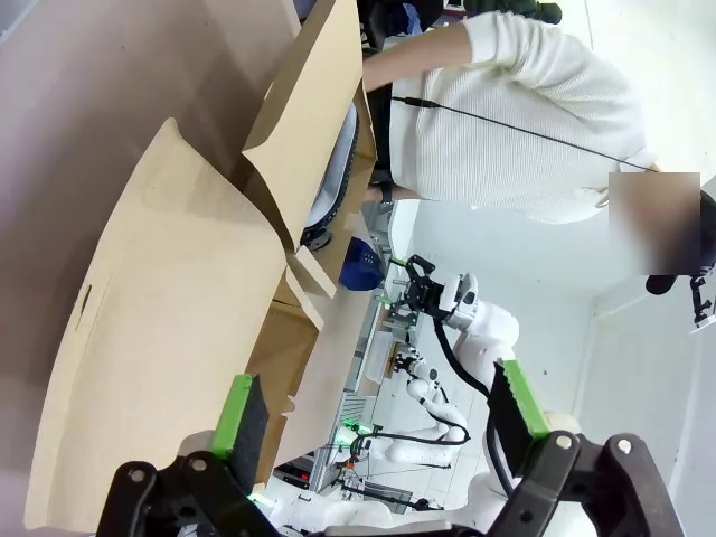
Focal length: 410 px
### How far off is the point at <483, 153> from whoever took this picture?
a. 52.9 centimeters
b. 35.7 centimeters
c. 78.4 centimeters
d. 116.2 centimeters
c.

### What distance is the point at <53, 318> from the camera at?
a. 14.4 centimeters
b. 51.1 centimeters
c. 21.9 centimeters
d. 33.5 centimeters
c.

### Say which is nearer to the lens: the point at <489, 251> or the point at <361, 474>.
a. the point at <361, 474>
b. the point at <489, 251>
a.

